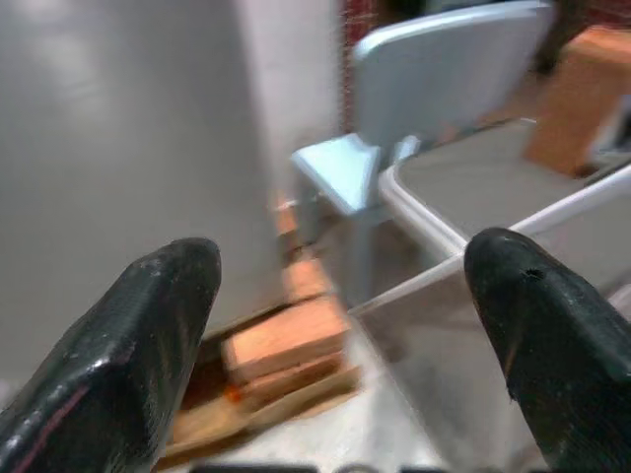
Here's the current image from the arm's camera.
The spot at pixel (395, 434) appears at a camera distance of 78.1 centimeters.
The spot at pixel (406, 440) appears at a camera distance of 77.0 centimeters.
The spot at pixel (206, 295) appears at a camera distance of 9.5 centimeters.
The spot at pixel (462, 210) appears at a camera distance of 61.0 centimeters.
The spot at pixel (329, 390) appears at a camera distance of 82.0 centimeters.
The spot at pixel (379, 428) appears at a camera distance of 79.2 centimeters.
